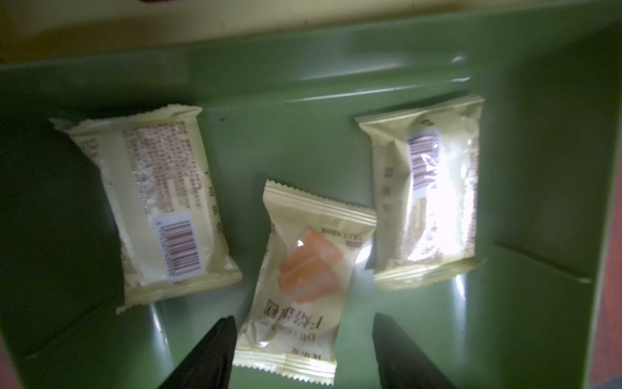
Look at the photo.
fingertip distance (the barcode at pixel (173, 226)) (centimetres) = 7
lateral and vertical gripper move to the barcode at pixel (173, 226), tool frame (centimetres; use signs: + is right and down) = -6, -3
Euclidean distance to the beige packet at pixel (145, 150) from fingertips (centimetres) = 10
